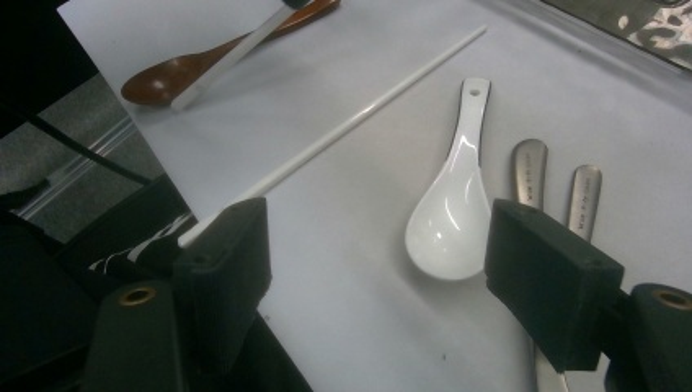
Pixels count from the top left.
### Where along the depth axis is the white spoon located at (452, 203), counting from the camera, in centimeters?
18.6 cm

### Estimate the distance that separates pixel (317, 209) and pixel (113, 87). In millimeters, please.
222 mm

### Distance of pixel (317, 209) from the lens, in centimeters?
21.3 cm

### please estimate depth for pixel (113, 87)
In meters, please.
0.298 m

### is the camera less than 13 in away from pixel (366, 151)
yes

